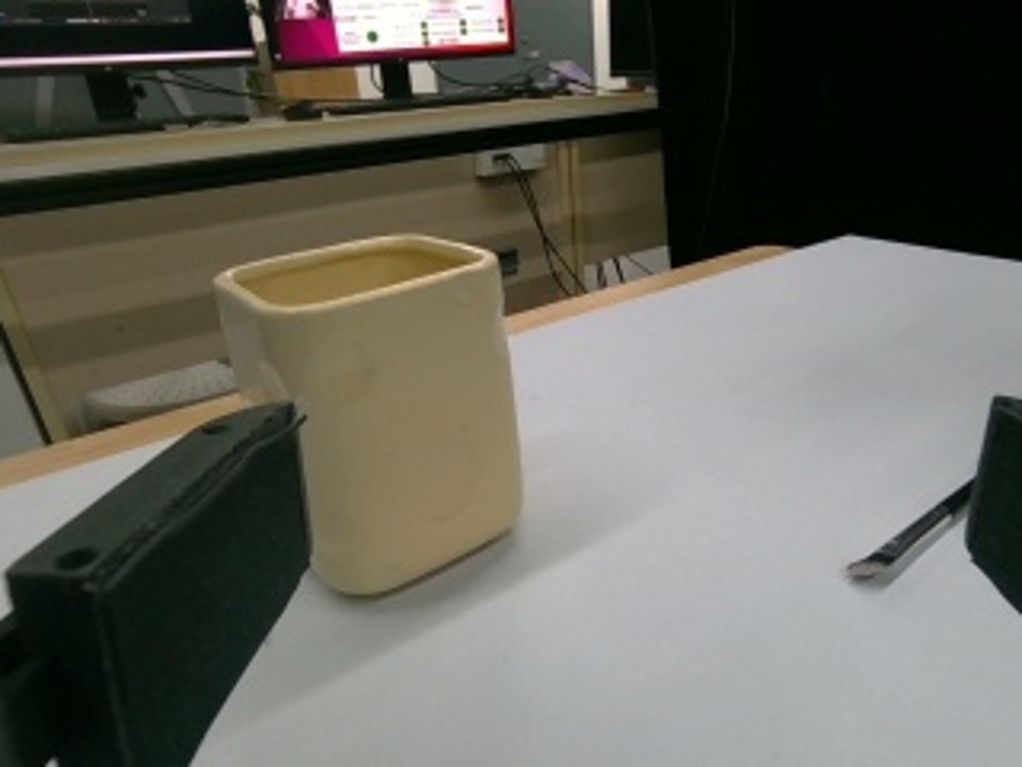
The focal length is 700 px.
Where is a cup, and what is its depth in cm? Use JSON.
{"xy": [362, 321], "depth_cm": 20.7}
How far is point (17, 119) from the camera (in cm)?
167.7
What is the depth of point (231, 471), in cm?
7.4
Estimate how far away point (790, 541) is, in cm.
26.0
